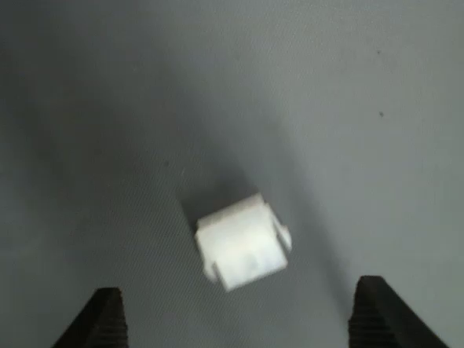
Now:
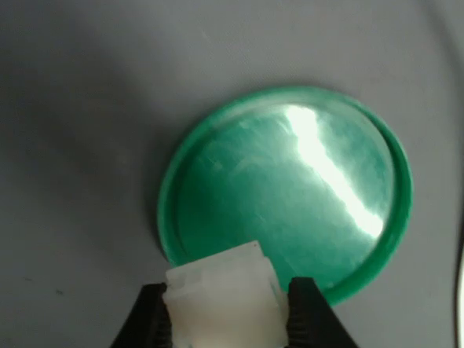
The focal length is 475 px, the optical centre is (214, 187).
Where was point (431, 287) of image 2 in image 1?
out of view
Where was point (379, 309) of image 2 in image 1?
out of view
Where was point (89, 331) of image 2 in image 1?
out of view
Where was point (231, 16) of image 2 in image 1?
out of view
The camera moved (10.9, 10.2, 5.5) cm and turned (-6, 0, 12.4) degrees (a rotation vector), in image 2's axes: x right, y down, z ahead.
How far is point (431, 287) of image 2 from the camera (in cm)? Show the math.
Same point in image 1: out of view, so can't triangulate
Depth ≈ 20.0 cm
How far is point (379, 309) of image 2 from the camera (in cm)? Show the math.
Same point in image 1: out of view, so can't triangulate
Depth ≈ 20.1 cm
